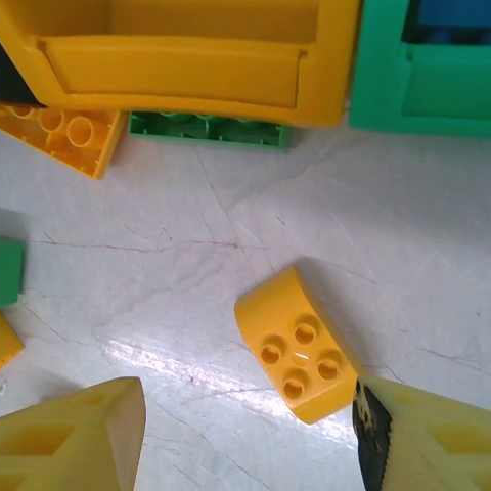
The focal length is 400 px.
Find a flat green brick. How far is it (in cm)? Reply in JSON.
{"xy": [211, 130], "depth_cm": 15.9}
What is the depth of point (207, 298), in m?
0.19
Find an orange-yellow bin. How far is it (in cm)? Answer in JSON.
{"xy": [175, 72], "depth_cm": 13.7}
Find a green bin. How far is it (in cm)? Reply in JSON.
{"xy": [461, 92], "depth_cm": 11.7}
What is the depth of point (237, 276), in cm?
18.2
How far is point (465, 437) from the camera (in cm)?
7.0
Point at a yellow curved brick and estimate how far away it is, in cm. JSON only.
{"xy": [296, 343], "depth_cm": 15.5}
